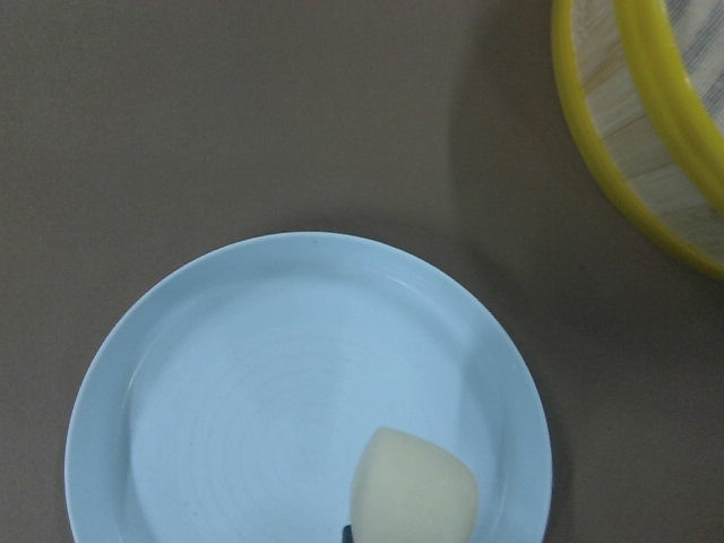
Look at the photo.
What distance is the spot at pixel column 439, row 301 from the camera at? I need it in metres. Tell me briefly.
Approximately 0.206 m.

Depth to the spot at pixel column 191, row 208, please. I need it in metres. Answer in a sentence.
I'd say 0.220 m.

What's the camera depth reading for the spot at pixel column 687, row 369? I need it in metres. Answer in a sentence.
Its depth is about 0.217 m.

From this vantage point, how far off is the spot at pixel column 449, row 63? I need it in metres. Answer in a sentence.
Its depth is about 0.219 m.

depth from camera for the spot at pixel column 236, row 247
I need it in metres. Tell me briefly.
Looks like 0.198 m.

